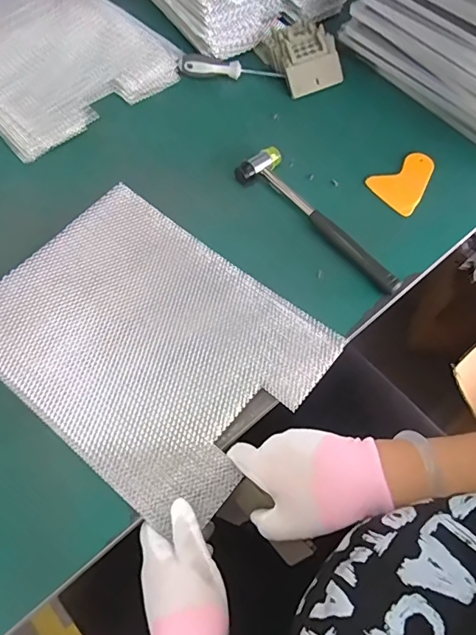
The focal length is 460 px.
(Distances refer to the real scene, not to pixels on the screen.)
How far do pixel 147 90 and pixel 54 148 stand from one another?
154 millimetres

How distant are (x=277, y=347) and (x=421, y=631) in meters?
0.27

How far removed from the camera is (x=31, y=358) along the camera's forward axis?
464 mm

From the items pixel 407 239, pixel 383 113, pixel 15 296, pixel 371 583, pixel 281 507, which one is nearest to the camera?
pixel 371 583

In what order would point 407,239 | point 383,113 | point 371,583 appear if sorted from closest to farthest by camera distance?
1. point 371,583
2. point 407,239
3. point 383,113

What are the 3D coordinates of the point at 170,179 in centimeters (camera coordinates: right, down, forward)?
(-9.3, -19.1, 63.5)

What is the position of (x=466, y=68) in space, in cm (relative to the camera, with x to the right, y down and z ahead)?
(28.5, -31.1, 57.4)

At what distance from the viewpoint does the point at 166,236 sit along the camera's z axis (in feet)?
1.75

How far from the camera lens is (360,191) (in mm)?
586

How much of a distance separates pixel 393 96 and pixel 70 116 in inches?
17.87

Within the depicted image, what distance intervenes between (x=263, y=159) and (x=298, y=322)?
0.742 feet

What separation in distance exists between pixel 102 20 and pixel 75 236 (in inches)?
15.03

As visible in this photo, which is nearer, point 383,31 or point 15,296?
point 15,296

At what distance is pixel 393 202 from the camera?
22.71 inches

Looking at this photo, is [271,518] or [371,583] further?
[271,518]

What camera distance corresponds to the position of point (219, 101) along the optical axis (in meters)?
0.65

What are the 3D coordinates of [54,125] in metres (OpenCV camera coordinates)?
(-0.237, -0.249, 0.596)

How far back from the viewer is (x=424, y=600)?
0.26 meters

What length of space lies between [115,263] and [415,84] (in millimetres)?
479

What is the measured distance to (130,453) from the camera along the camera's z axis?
429 mm

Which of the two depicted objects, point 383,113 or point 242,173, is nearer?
point 242,173

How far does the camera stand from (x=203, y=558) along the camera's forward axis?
360 millimetres

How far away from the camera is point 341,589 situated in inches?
11.57
